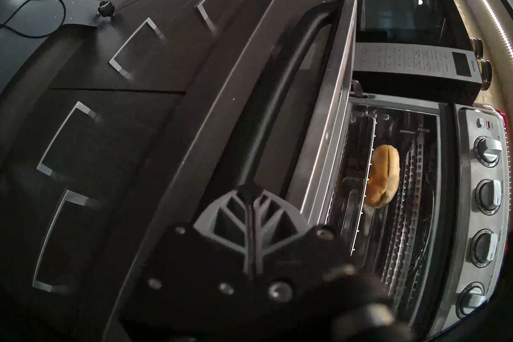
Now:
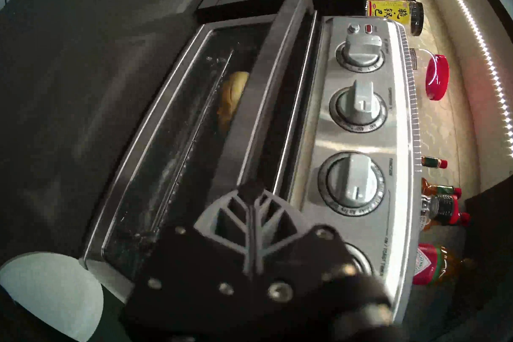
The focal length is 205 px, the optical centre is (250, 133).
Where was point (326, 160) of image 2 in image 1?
[475, 234]
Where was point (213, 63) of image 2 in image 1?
[358, 132]
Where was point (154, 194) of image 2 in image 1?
hidden
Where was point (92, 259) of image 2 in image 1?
hidden
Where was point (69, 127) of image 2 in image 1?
hidden
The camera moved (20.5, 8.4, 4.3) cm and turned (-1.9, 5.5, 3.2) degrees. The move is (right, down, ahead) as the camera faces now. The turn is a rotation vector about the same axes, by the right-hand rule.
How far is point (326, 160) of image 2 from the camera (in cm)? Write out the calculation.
Same point in image 1: (475, 234)
Lens distortion: too large to triangulate
Depth by eye ≈ 16.8 cm
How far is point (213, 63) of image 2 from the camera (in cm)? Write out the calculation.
Same point in image 1: (358, 132)
Lens distortion: small
Without the rotation = (358, 132) rotated by (1.9, -5.5, -3.2) degrees = (334, 120)
Disparity in x = 334 - 213 = 121 px
Pixels from centre = 334 - 250 = 84 px
Depth = (focal length · move right - pixels from centre · move ahead) / disparity = (205 · 20.5 - 84 · 4.3) / 121 = (4202.5 - 361.2) / 121 = 3841.3 / 121 = 31.7 cm
